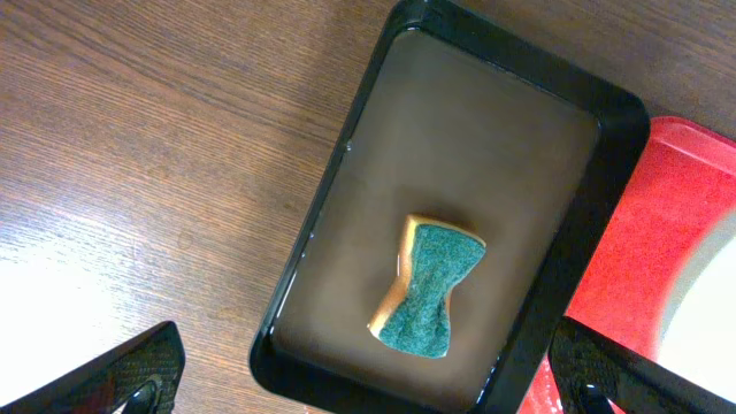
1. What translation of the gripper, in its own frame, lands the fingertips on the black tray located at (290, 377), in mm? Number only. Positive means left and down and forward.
(+55, +151, +112)
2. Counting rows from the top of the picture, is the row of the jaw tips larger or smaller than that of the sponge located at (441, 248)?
larger
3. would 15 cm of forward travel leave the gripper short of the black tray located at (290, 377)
no
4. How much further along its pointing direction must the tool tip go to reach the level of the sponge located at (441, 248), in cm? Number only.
14
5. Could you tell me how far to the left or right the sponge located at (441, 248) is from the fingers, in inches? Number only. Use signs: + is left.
-2
